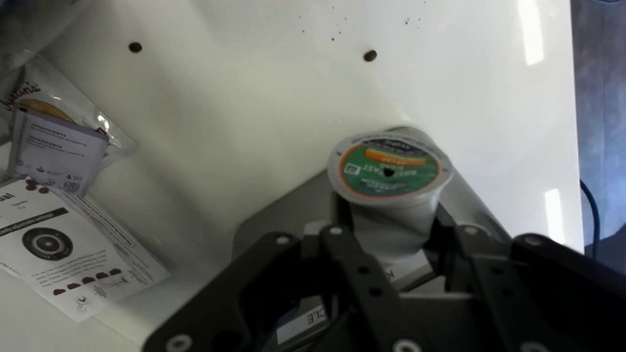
Query: What distance is the surface at column 20, row 196 from the camera at? In inches, please.
Result: Depth: 13.0 inches.
Query: What distance is the surface at column 308, row 238 from the camera at? In inches, please.
Result: Depth: 5.1 inches.
Query: What distance is the surface at column 190, row 17 from the camera at? In inches, please.
Result: Depth: 10.7 inches.
Query: What distance is the surface at column 110, row 54 from the camera at? In inches, please.
Result: Depth: 11.0 inches.
Query: What distance is the surface at column 253, row 181 from the camera at? In inches, please.
Result: Depth: 14.1 inches.
Query: What distance is the surface at column 114, row 251 from the camera at? In inches, please.
Result: Depth: 15.1 inches.
Query: What's the range from the camera to the surface at column 269, row 189? In inches, please.
Result: The camera is 14.4 inches from the surface at column 269, row 189.
Query: In three-dimensional space, how far apart are the surface at column 110, row 54 and the surface at column 308, row 238? In inches, please.
Result: Straight line: 9.7 inches.
